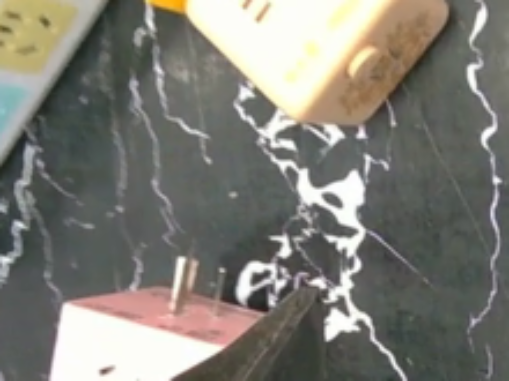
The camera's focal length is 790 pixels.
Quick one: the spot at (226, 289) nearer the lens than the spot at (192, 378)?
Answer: no
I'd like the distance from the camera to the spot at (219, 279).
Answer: Approximately 13.2 inches.
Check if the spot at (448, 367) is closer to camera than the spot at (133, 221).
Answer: yes
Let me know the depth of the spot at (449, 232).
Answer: Its depth is about 11.3 inches.
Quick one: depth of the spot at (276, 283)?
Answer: The depth is 12.7 inches.
